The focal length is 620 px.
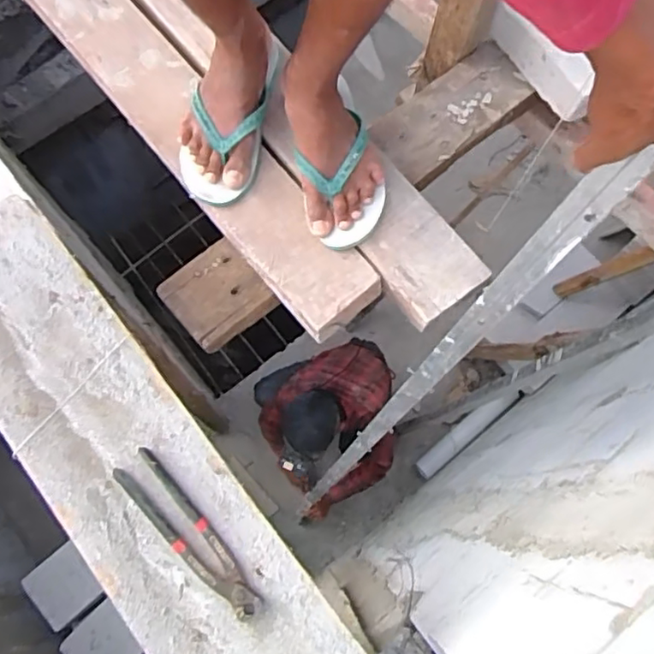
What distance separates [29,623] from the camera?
2.06m

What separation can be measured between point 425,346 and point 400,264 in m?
1.82

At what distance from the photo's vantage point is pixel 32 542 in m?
2.22

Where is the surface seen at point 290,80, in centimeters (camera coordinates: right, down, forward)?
(-4.6, -30.9, 77.6)

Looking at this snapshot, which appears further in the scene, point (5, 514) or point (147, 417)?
point (5, 514)

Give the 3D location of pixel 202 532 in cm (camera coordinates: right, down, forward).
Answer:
(-13.7, 22.7, 68.3)

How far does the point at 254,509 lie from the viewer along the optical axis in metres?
0.70

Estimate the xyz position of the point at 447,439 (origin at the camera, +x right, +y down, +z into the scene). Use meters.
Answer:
(0.491, 0.460, 2.530)

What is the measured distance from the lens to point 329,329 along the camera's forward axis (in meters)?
0.83

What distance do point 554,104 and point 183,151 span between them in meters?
0.55

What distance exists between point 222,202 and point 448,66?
461mm

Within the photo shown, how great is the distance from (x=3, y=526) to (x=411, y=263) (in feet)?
6.57

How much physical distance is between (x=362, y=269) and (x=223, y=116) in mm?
272

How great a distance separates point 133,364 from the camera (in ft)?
2.46

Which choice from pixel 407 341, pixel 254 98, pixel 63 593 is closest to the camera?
pixel 254 98

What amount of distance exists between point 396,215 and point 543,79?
32.9cm

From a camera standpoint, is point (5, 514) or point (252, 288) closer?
point (252, 288)

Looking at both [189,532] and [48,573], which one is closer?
[189,532]

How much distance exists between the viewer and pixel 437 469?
2.47 meters

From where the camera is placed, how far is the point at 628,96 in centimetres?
37.6

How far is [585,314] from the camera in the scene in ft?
8.59

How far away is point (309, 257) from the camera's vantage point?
84.0 cm

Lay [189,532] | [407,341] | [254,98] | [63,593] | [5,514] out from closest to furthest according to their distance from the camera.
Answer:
[189,532]
[254,98]
[63,593]
[5,514]
[407,341]
